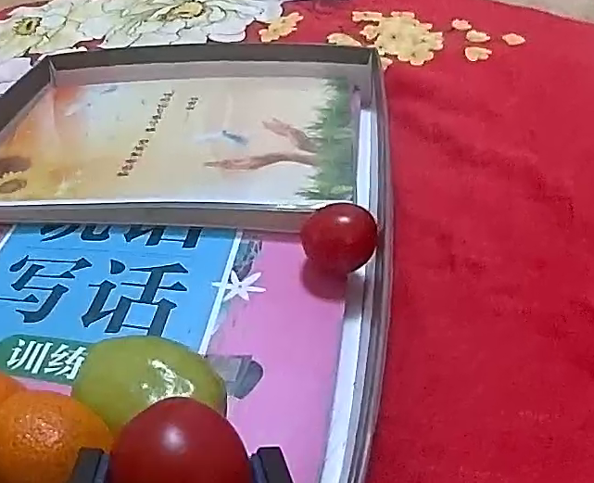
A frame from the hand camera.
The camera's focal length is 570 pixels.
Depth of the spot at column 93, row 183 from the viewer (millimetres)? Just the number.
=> 262
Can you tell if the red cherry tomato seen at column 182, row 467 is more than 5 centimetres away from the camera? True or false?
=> True
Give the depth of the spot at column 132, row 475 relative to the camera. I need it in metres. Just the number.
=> 0.103
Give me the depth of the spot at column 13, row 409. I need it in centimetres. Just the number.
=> 12.3
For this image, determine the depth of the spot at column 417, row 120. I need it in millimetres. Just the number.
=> 313
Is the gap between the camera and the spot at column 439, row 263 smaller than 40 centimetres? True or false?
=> True
